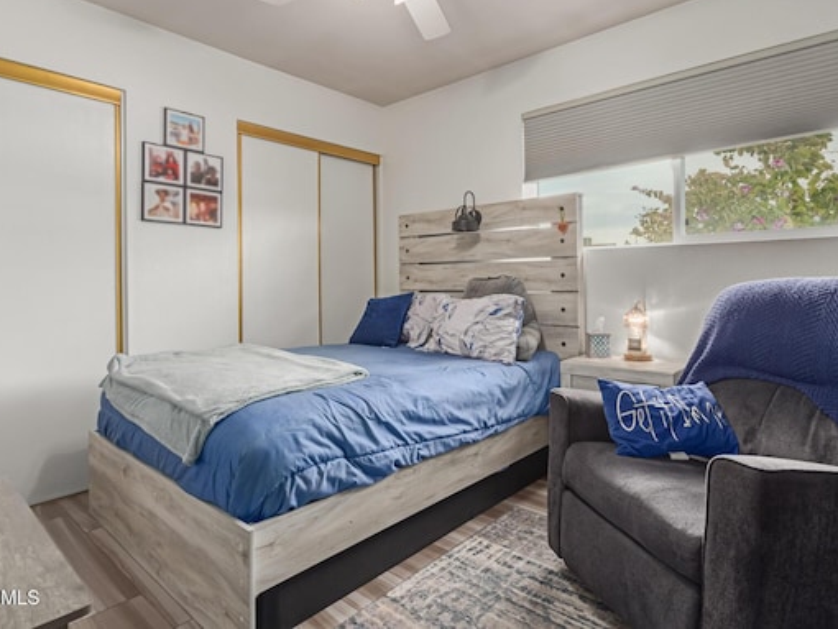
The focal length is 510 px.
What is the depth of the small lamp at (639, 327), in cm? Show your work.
Opposite edges: (635, 302), (640, 361)
Physical size ≈ 32.3 cm
Size in the image = √((640 − 635)² + (361 − 302)²) = 59 px
Distance from the camera = focal length × physical size / size in the image = 510 × 32.3 / 59 = 279.2 cm
